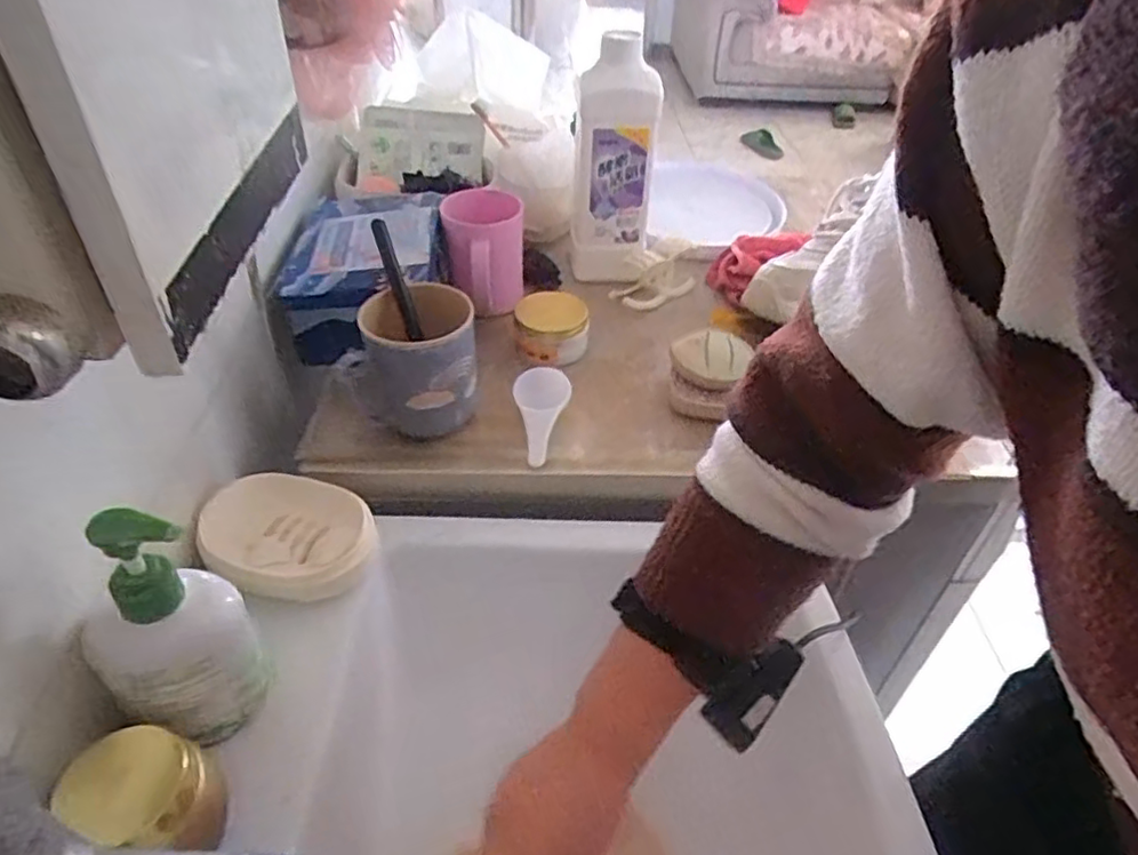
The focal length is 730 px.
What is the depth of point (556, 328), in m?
0.677
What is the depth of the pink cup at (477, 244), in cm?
71.5
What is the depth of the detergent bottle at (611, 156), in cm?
74.5
